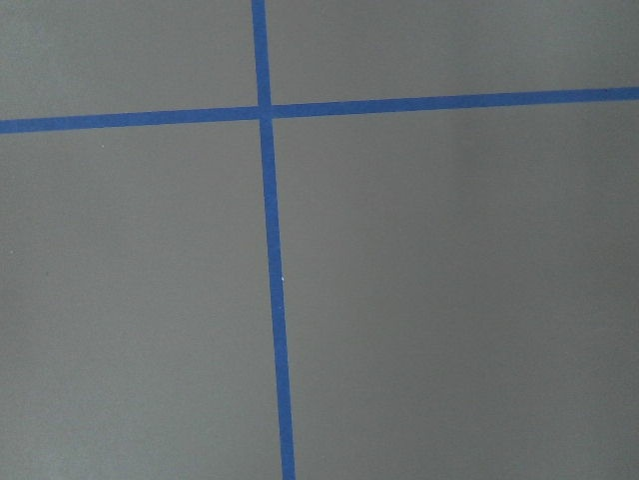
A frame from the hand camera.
Prompt: Can you tell if pixel <87, 235> is more than 800 millimeters away from the camera?
Response: No.

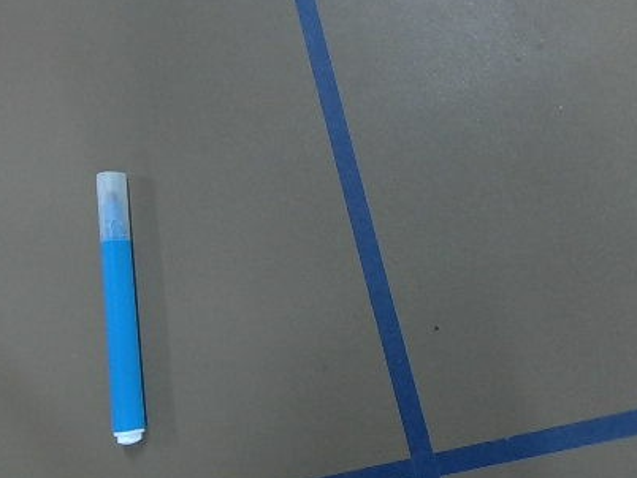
Prompt: Can you tell if pixel <152, 334> is more than 200 millimeters away from the camera?
Response: Yes.

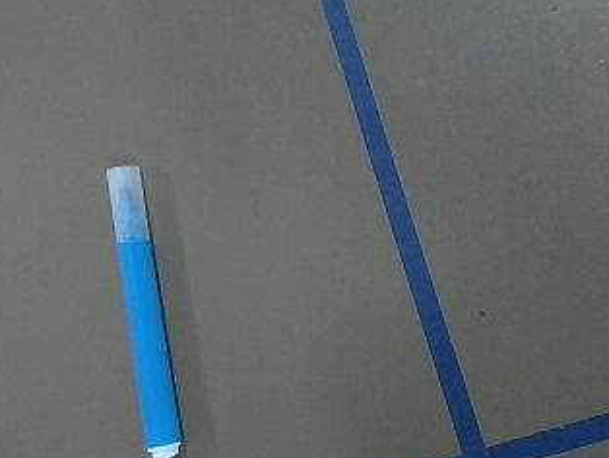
Prompt: Can you tell if pixel <324, 334> is more than 700 millimeters away from the camera?
Response: No.

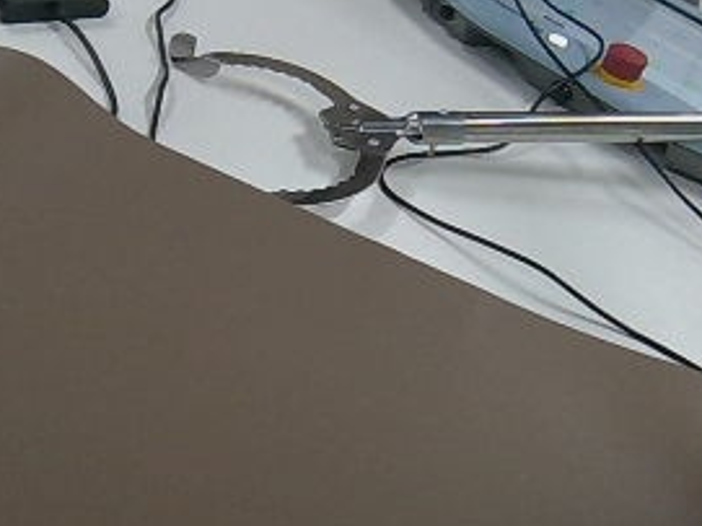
Prompt: Can you tell if pixel <516, 40> is more than 440 millimeters away from the camera?
Response: Yes.

